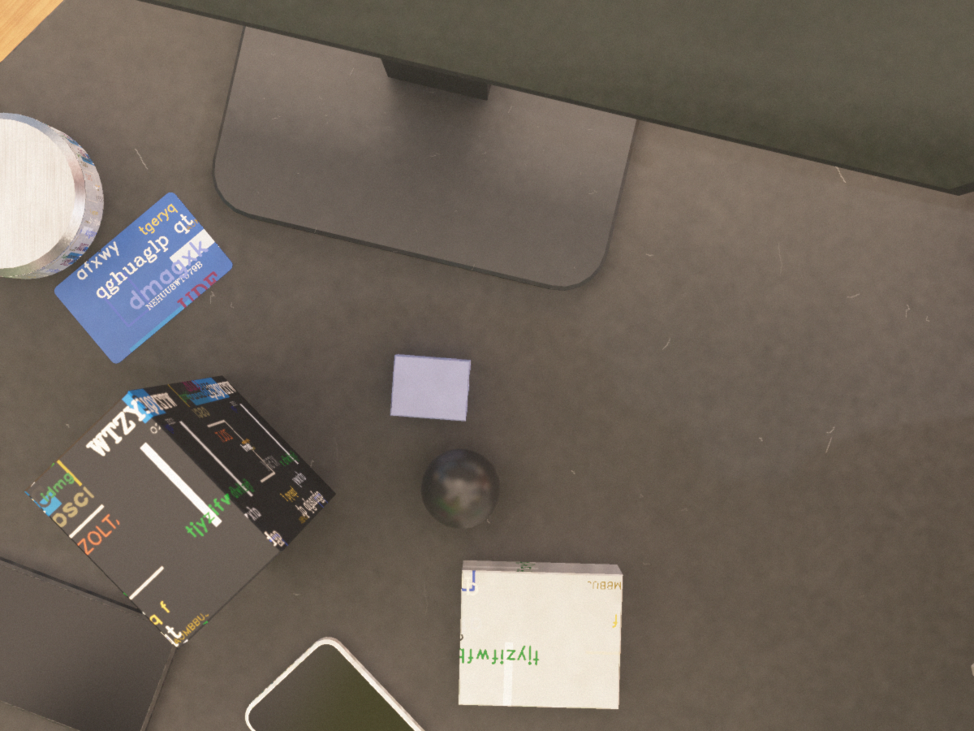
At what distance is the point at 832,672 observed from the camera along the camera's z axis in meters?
0.606

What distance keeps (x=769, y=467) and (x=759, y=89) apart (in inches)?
10.18

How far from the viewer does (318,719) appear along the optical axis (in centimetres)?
59.9

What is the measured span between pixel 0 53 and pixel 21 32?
40mm

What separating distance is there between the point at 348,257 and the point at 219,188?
7.8 cm

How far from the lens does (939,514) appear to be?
60.3 cm

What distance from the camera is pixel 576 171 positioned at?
588 millimetres

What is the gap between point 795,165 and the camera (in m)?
0.598

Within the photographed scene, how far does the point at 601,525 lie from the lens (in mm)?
604

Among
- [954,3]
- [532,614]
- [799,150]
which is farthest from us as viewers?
[532,614]

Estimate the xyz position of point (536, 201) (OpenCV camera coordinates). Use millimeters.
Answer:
(27, -88, 588)

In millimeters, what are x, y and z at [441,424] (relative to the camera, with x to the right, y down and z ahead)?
(-25, 33, 602)

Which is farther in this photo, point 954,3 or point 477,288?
point 477,288

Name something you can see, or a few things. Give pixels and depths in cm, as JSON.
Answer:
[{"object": "box", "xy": [181, 499], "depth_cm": 44.4}, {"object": "card", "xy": [143, 278], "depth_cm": 59.9}]

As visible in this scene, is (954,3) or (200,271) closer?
(954,3)

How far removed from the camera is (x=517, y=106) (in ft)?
1.925

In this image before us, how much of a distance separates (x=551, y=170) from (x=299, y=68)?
146 millimetres

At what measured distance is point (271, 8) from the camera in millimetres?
457
